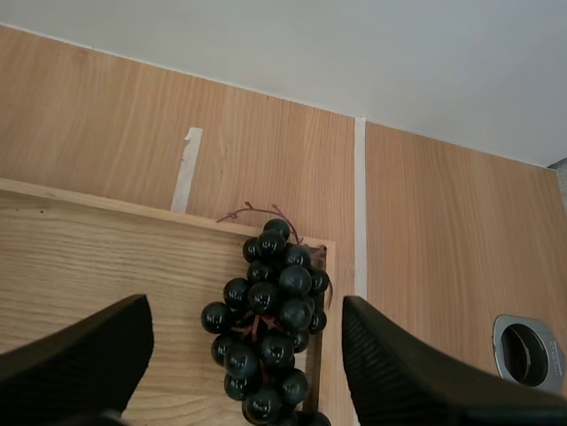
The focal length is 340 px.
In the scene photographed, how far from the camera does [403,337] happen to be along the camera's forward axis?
8.2 centimetres

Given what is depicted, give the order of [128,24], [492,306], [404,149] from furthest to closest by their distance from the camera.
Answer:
[404,149]
[492,306]
[128,24]

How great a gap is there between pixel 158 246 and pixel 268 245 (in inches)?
3.48

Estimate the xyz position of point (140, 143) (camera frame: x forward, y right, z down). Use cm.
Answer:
(29.6, -12.6, -6.3)

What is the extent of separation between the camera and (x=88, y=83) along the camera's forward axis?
302mm

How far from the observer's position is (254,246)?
0.253m

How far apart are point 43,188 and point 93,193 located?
36mm

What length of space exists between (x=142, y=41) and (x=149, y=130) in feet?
0.265

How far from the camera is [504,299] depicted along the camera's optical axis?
1.115 feet

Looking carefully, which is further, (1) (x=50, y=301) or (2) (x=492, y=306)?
(2) (x=492, y=306)

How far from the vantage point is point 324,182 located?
33.2 centimetres

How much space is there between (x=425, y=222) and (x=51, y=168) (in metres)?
0.339

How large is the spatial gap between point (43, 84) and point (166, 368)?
0.257 metres

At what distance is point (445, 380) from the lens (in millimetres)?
62

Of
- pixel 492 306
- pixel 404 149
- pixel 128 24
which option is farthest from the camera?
pixel 404 149

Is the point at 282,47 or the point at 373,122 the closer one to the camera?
the point at 282,47

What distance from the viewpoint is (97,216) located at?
0.840 feet

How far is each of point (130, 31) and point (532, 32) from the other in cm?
32.6

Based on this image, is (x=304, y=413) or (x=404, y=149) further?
(x=404, y=149)

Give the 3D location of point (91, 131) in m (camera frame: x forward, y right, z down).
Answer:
(0.287, -0.164, -0.071)

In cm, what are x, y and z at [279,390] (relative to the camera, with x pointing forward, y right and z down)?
(20.4, -0.4, 10.3)

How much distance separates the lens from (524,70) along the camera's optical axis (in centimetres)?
29.5

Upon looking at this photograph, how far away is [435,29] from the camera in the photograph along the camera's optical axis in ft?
0.872
